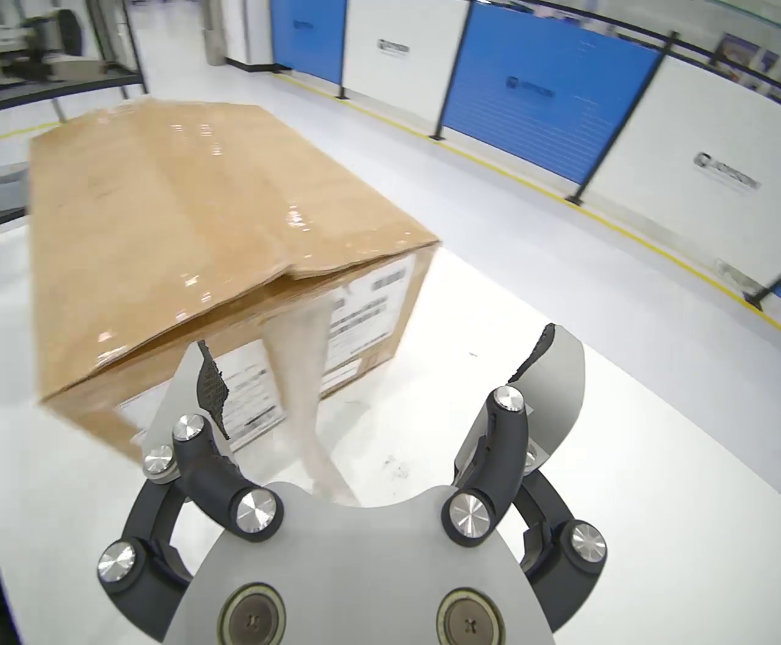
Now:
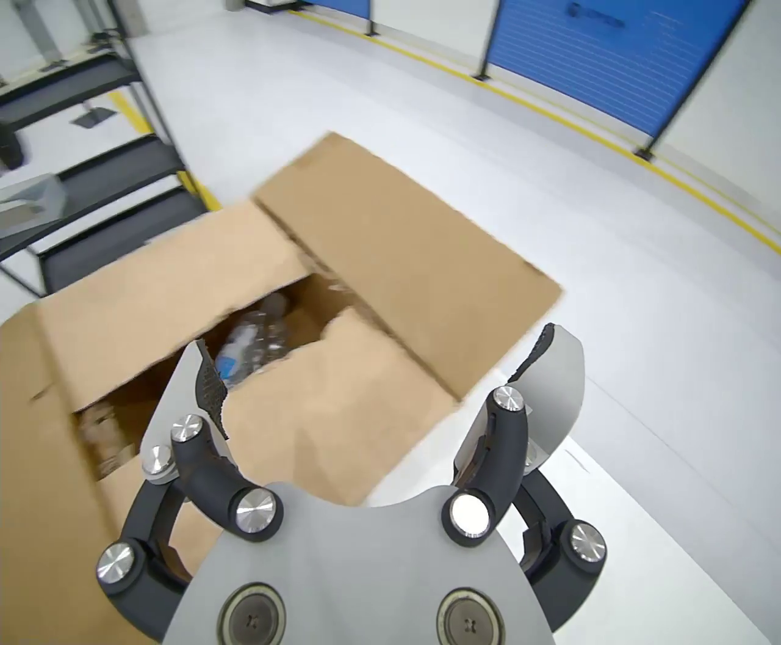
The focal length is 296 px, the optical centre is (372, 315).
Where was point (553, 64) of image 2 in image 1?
[496, 128]
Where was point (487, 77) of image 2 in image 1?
[441, 138]
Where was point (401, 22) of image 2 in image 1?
[367, 88]
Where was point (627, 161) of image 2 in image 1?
[561, 205]
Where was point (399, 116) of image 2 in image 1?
[368, 160]
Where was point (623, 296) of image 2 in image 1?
[571, 305]
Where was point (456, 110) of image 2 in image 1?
[417, 159]
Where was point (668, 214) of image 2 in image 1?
[599, 244]
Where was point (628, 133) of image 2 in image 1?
[560, 183]
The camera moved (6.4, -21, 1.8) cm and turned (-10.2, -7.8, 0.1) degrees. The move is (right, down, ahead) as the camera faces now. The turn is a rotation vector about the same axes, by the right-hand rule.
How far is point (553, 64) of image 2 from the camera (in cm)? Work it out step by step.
In image 1: (496, 128)
Lens distortion: too large to triangulate
Depth: about 193.5 cm
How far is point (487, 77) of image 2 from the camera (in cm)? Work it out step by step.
In image 1: (441, 138)
Lens distortion: too large to triangulate
Depth: about 230.5 cm
